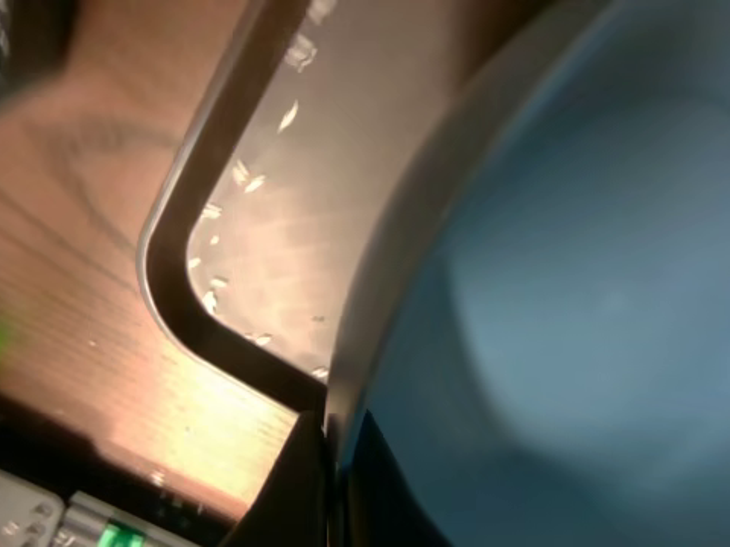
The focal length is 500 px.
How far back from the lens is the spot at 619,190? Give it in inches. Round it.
roughly 5 inches
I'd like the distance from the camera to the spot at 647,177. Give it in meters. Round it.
roughly 0.13 meters
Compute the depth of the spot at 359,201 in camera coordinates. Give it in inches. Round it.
roughly 8 inches
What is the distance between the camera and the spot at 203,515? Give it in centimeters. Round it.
roughly 29 centimeters
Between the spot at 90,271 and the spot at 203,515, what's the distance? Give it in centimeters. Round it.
roughly 16 centimeters
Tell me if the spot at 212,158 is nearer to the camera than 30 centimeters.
yes
